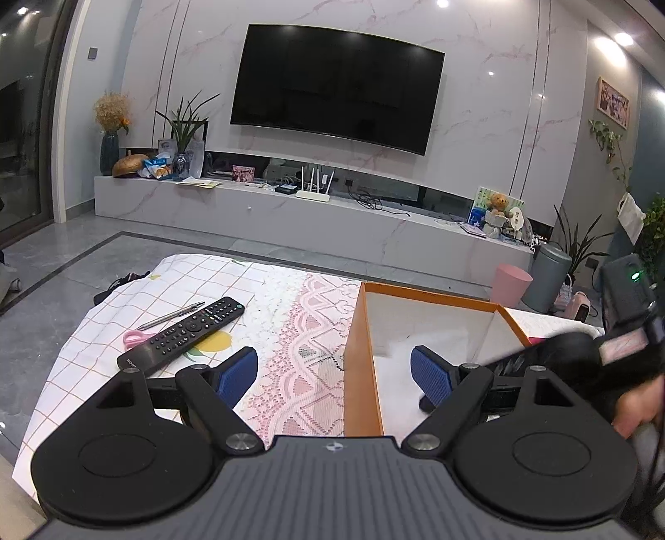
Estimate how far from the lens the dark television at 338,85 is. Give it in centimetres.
156 cm.
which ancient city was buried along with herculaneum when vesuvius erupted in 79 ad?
pompeii was buried in that eruption.
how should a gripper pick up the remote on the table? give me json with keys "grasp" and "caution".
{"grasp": "close the fingers across its narrow width, near the middle", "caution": "grip the sides gently so no buttons get pressed, and avoid catching the scissors beside it"}
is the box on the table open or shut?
the box is open at the top.
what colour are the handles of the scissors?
pink
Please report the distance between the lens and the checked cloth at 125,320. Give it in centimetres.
40 cm.
